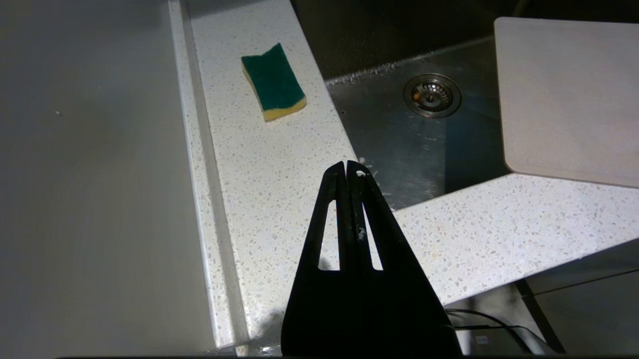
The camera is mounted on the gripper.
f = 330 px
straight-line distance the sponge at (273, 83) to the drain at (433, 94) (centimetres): 40.7
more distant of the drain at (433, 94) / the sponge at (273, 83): drain
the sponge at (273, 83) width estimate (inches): 2.1
